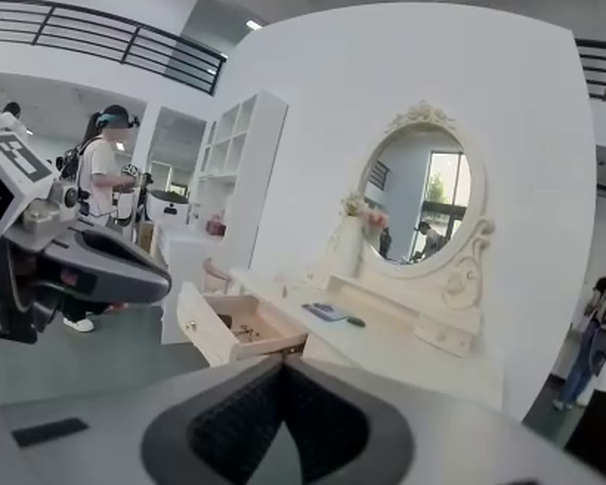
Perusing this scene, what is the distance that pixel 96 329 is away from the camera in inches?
46.92

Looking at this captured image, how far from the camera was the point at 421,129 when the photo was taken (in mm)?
815

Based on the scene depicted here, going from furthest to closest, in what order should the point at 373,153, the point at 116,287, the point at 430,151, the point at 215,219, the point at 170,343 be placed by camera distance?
1. the point at 215,219
2. the point at 170,343
3. the point at 373,153
4. the point at 430,151
5. the point at 116,287

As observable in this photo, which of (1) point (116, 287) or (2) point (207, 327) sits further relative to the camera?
(2) point (207, 327)

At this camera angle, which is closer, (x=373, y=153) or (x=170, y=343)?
(x=373, y=153)

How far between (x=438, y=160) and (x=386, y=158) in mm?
230

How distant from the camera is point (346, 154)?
109.1 centimetres

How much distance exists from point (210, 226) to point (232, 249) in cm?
45.7

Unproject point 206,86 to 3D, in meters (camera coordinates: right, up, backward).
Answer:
(-1.501, 2.504, -2.975)

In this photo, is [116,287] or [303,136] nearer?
[116,287]

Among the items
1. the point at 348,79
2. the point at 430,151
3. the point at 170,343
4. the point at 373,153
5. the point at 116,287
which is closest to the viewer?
the point at 116,287

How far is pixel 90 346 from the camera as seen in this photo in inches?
39.82

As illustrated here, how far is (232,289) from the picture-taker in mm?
927

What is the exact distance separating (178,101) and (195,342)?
3568mm

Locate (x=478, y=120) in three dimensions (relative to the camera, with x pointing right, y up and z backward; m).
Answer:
(0.634, 0.442, -0.645)

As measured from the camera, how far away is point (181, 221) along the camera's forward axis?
251.8 cm

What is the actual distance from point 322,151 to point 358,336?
3.304 ft

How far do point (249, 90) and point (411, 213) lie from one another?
225.7 cm

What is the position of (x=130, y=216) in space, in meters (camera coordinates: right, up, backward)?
(-1.981, 0.318, -2.170)

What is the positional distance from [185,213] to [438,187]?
104.02 inches

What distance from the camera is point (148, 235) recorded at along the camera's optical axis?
2.196 meters

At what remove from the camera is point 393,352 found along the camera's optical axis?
508 mm

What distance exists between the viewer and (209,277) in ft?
4.720
